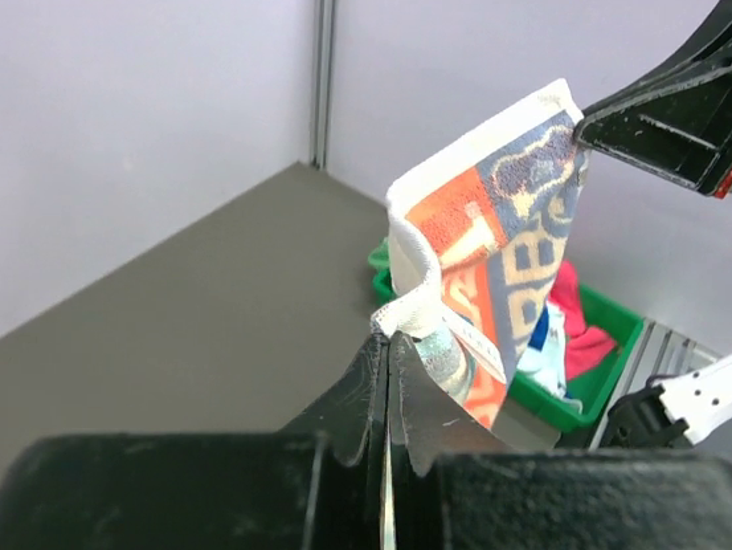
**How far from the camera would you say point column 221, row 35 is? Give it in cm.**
79.7 cm

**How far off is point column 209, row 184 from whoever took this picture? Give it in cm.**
93.6 cm

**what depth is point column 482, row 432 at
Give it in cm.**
7.7 cm

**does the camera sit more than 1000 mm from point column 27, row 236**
no

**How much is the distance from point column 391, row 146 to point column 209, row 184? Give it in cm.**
35.4 cm

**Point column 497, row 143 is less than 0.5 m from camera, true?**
yes

